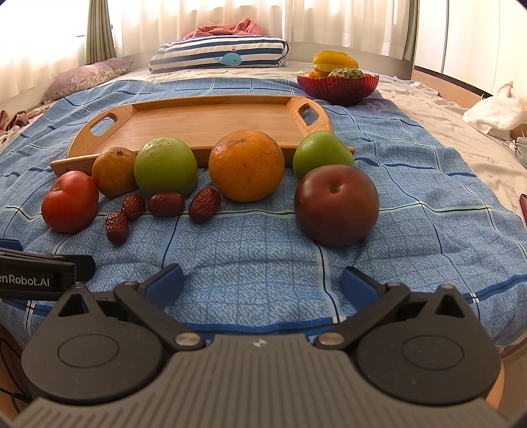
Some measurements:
To make the dark red apple's bounding box enclose the red tomato at (x=70, y=202) as well, do you extend it on the left or right side? left
Suppose the red tomato at (x=70, y=202) gets flicked horizontally so it crosses the whole picture before leaving. Does it go right or left? right
Passing an item from the spot of the dark red apple to the spot of the big orange at (x=246, y=161), which image direction does it move: left or right? left
